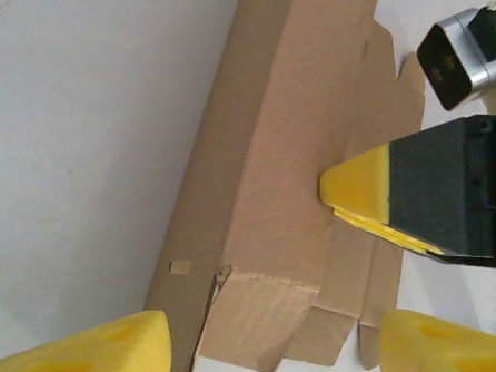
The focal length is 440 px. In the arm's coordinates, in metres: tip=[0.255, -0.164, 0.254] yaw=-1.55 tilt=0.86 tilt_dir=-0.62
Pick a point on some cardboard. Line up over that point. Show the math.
Cardboard: pixel (246, 255)
Where the gripper would land: (68, 284)
Offset right in the picture ≈ 0.043 m
Offset up in the picture ≈ 0.016 m
Picture right, in the arm's axes = (cos(yaw), sin(yaw)) = (cos(-1.55), sin(-1.55)) = (0.021, -1.000)
Picture up, in the arm's axes = (-sin(yaw), cos(yaw)) = (1.000, 0.021)
Move = offset right × picture right + offset up × picture up = 0.043 × (0.021, -1.000) + 0.016 × (1.000, 0.021) = (0.017, -0.043) m
Goal = tip + move = (0.255, -0.164) + (0.017, -0.043) = (0.272, -0.207) m
Length of the move = √(0.017² + (-0.043)²) = 0.046 m
Lined up to begin with (within 0.02 m)? 0.046 ≥ 0.02, so no
